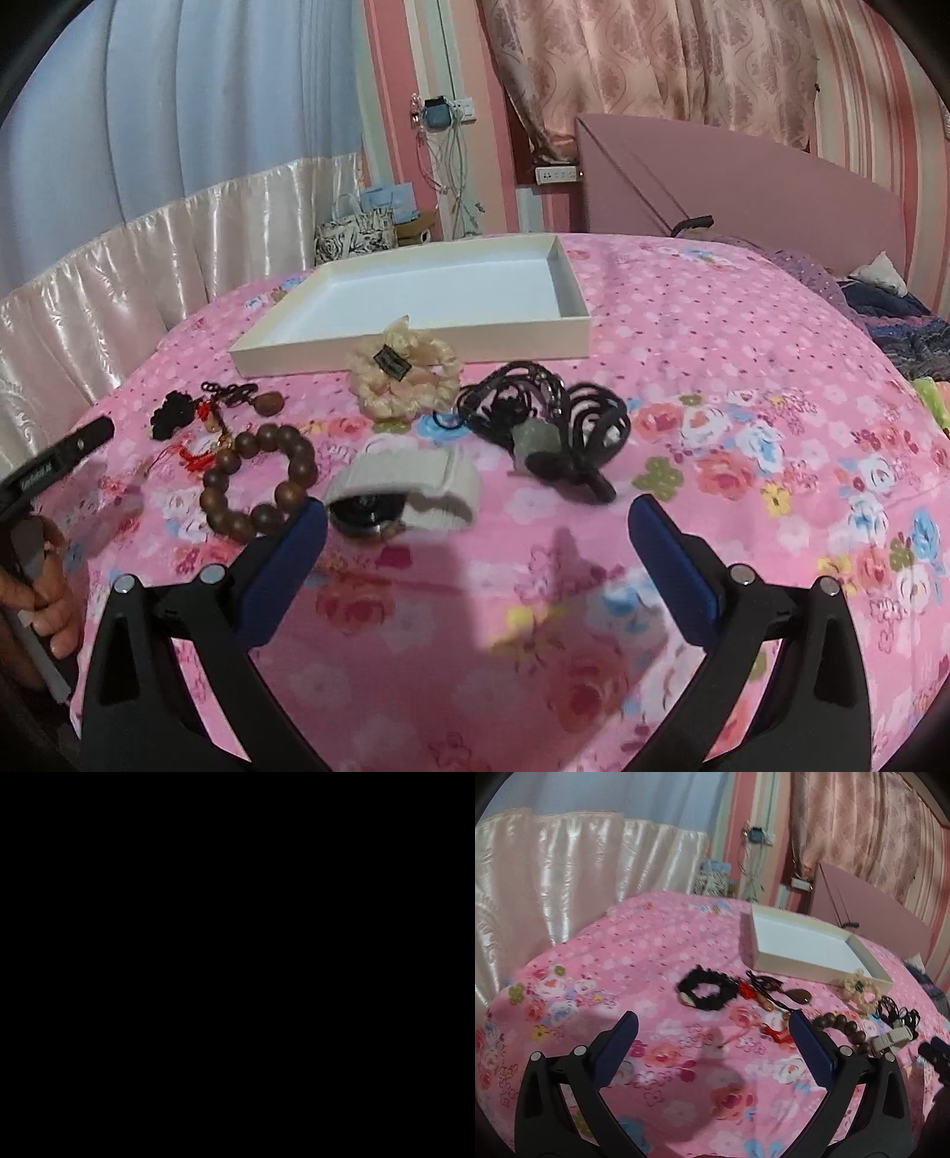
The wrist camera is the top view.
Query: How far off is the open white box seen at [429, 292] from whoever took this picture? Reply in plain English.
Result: That's 15.9 in.
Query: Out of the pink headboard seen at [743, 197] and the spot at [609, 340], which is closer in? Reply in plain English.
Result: The spot at [609, 340], I think.
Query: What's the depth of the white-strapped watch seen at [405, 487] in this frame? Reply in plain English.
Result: The camera is 5.8 in from the white-strapped watch seen at [405, 487].
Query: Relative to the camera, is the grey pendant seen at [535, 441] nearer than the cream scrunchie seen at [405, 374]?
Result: yes
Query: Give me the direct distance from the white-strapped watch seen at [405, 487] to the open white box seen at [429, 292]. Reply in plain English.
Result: My estimate is 11.8 in.
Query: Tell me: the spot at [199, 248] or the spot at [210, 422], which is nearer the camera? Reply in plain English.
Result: Looks like the spot at [210, 422].
